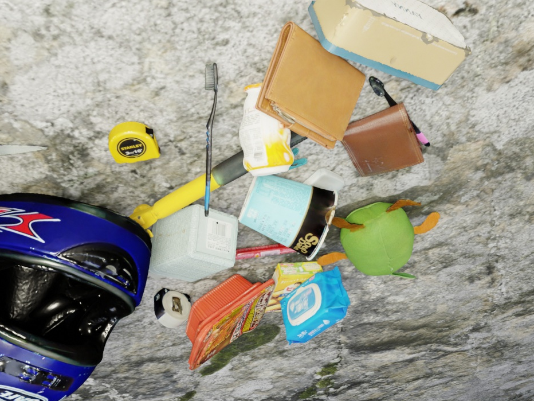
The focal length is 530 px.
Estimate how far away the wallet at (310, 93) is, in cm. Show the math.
Endpoints: (269, 64), (354, 107)
Real span ~ 11.3 cm
Apparent span = sqrt((354 - 269)**2 + (107 - 64)**2) = 95 px
Distance from the camera = focal length * real span / apparent span = 530 * 11.3 / 95 = 63.0 cm
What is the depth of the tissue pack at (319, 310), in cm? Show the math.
Endpoints: (284, 325), (344, 287)
Real span ~ 13.1 cm
Apparent span = sqrt((344 - 284)**2 + (325 - 287)**2) = 71 px
Distance from the camera = focal length * real span / apparent span = 530 * 13.1 / 71 = 97.8 cm
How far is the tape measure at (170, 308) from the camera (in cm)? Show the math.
Endpoints: (172, 290), (172, 328)
Real span ~ 7.0 cm
Apparent span = 328 - 290 = 38 px
Distance from the camera = focal length * real span / apparent span = 530 * 7.0 / 38 = 97.6 cm
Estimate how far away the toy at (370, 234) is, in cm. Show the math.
Endpoints: (332, 222), (437, 222)
Real span ~ 18.2 cm
Apparent span = 437 - 332 = 105 px
Distance from the camera = focal length * real span / apparent span = 530 * 18.2 / 105 = 91.9 cm
